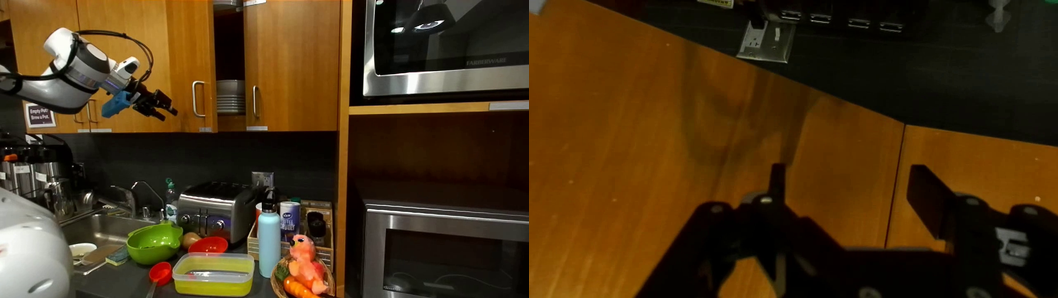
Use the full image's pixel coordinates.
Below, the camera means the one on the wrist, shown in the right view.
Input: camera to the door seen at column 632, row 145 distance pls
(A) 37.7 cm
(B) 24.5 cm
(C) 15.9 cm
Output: (C)
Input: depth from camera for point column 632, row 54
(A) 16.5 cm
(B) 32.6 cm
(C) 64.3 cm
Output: (A)
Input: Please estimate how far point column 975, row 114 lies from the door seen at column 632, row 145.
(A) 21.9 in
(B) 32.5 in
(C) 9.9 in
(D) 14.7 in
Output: (A)
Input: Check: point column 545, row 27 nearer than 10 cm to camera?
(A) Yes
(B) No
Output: (B)
